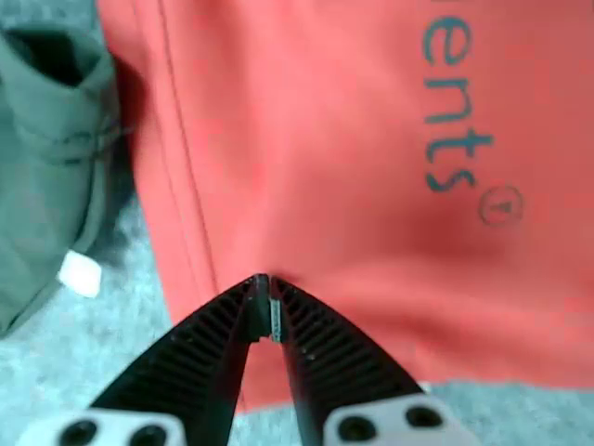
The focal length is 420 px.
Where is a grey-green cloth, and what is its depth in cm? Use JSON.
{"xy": [56, 139], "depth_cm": 8.9}
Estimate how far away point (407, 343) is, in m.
0.133
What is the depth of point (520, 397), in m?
0.162
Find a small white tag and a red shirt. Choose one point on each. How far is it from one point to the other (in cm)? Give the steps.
Small white tag: pixel (79, 273), depth ~ 12.8 cm
Red shirt: pixel (353, 139), depth ~ 11.0 cm
Difference in the image plane ~ 8.8 cm
Depth difference = 12.8 - 11.0 = 1.8 cm
Total distance = sqrt(difference in the image plane**2 + depth difference**2) = sqrt(8.8**2 + 1.8**2) = 9.0 cm
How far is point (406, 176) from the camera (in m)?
0.114
